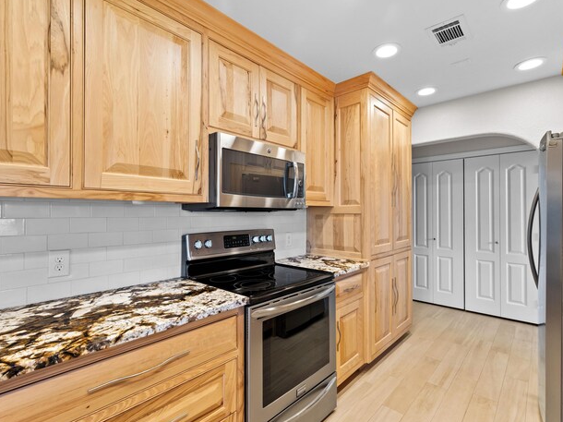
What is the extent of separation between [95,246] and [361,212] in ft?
5.92

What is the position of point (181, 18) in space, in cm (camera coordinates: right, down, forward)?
(-51, -98, 152)

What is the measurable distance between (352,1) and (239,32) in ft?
2.13

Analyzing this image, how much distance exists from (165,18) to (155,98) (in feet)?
1.34

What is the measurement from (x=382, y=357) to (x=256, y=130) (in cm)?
221

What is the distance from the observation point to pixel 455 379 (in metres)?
2.29

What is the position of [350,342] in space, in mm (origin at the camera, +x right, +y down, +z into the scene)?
(510, 969, 2202)

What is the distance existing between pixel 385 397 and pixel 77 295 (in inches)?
80.3

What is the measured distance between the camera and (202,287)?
160 cm

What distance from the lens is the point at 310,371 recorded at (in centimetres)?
178

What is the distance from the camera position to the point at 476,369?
2432 millimetres

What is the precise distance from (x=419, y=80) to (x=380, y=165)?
773mm

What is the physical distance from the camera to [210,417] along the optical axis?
1288mm

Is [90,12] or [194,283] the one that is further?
[194,283]

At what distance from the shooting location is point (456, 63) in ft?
7.16

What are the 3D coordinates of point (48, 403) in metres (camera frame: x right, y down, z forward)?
(-0.69, 0.57, 0.90)

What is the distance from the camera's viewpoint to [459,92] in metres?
2.72

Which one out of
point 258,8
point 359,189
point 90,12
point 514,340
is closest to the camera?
point 90,12

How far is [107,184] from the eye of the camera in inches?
50.1

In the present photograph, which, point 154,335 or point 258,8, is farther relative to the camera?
point 258,8

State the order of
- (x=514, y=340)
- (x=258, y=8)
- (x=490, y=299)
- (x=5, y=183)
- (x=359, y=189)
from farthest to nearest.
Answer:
(x=490, y=299) > (x=514, y=340) > (x=359, y=189) > (x=258, y=8) > (x=5, y=183)

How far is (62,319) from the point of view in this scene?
114cm

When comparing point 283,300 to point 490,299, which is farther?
point 490,299
